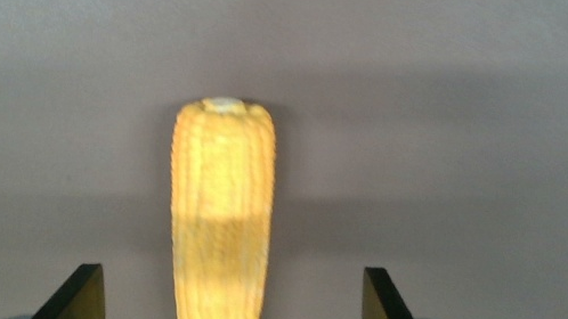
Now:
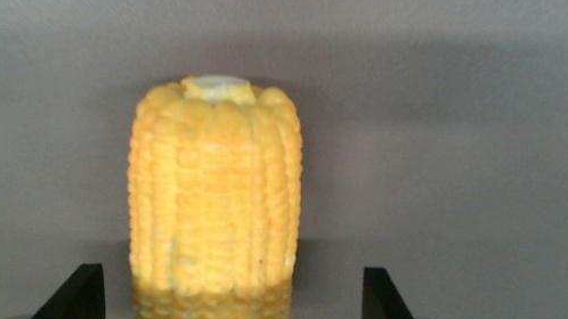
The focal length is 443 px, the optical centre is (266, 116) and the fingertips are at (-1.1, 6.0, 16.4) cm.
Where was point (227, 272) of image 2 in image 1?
[230, 210]
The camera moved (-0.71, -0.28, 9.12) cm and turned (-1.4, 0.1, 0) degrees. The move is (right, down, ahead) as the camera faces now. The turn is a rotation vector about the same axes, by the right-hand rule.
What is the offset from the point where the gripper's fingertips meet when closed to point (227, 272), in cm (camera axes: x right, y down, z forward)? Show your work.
Match in image 1: (230, 210)
Lens distortion: small
Without the rotation = (230, 210) rotated by (1.4, -0.1, 0) degrees = (229, 199)
Parallax in y = 199 - 272 = -73 px
Pixels from centre = 199 - 116 = 83 px
Depth = (focal length * move down - pixels from centre * move ahead) / parallax = (443 * (-0.28) - 83 * 9.12) / (-73) = (-124.04 - 756.96) / (-73) = -881 / (-73) = 12.1 cm
Right of the camera = (x - centre x) * depth / focal length = (227 - 266) * 12.1 / 443 = -1.1 cm
Down from the camera = (y - centre y) * depth / focal length = (272 - 116) * 12.1 / 443 = 4.3 cm
From the fingertips = (right, down, depth) - fingertips = (-1.1, 4.3, 12.1) - (-1.1, 6.0, 16.4) = (0.0, -1.7, -4.3) cm
Would the fingertips close on that exact spot? no
